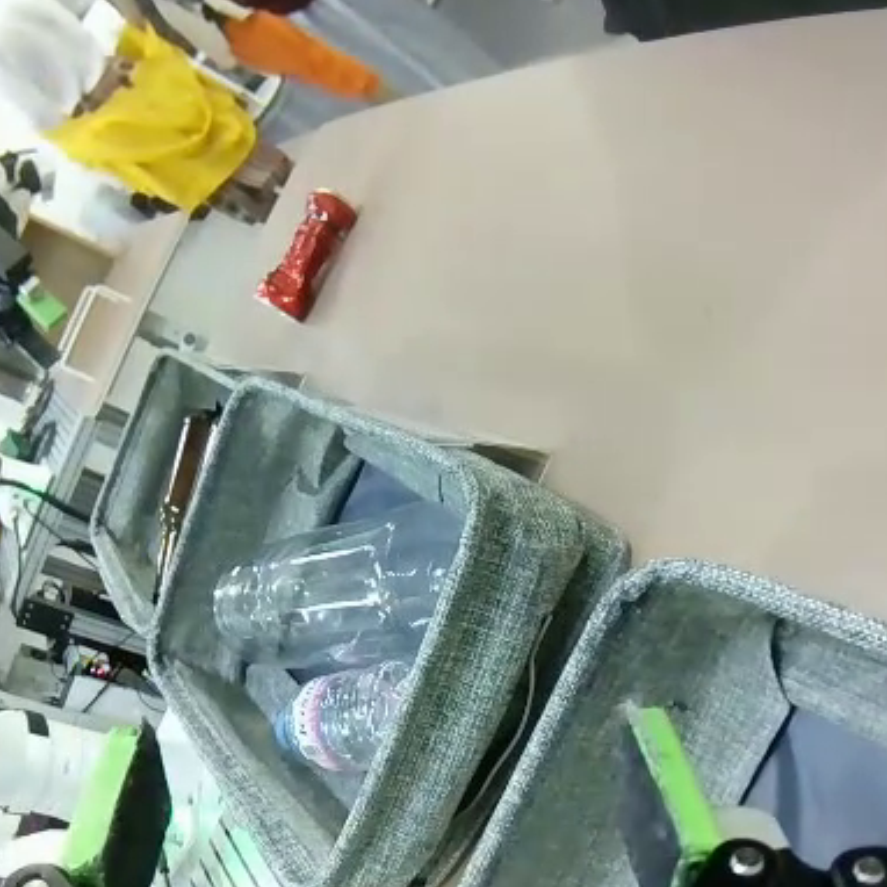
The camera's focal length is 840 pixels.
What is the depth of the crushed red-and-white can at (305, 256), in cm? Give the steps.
Real size ~ 12.3 cm
Edges: (278, 310), (336, 196)
Size in pixels = sqrt((336 - 278)**2 + (310 - 196)**2) = 128 px
Distance = focal length * real size / size in pixels = 840 * 12.3 / 128 = 80.7 cm
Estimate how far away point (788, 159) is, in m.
0.375
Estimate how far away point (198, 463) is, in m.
0.831
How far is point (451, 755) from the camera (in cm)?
36.0
